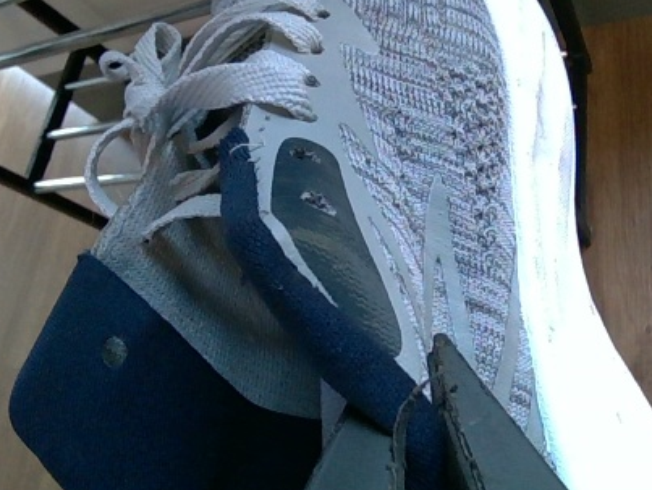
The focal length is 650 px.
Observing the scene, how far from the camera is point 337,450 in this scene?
7.2 cm

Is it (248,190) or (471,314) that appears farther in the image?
(471,314)

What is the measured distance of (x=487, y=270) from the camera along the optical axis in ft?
0.41

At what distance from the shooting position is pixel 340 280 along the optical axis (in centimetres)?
8.6

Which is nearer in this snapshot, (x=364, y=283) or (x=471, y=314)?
(x=364, y=283)

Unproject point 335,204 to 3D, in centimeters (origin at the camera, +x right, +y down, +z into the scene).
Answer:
(0.2, -0.6, 9.7)

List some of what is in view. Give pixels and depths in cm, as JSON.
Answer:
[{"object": "grey sneaker", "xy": [395, 91], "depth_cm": 13.2}]

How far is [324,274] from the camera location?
0.09 metres

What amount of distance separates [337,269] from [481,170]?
0.06 meters

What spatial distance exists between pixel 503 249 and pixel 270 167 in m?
0.06

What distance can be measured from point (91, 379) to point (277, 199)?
2.13 inches

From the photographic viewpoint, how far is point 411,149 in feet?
0.42

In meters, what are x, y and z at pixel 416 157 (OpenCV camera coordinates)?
(0.018, -0.018, 0.128)

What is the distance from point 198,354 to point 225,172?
0.130 ft

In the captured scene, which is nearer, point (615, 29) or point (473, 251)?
point (473, 251)

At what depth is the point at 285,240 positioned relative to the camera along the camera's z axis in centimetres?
8.4

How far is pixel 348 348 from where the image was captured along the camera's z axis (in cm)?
7.9

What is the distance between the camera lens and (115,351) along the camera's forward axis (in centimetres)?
12.0
